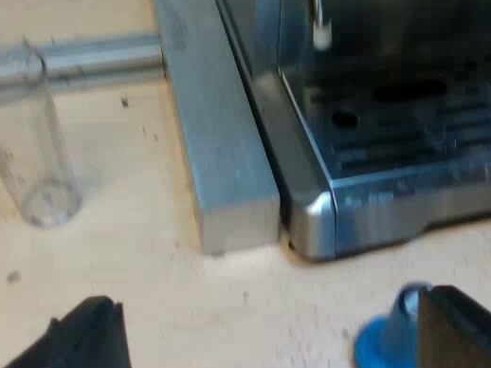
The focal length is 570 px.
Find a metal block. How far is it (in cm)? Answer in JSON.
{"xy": [216, 145], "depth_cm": 37.5}
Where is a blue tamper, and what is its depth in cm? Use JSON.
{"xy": [390, 356], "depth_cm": 31.5}
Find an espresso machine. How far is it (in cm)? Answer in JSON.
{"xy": [401, 126], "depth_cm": 38.2}
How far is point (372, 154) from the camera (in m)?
0.36
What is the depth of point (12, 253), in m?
0.38
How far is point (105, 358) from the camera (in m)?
0.10
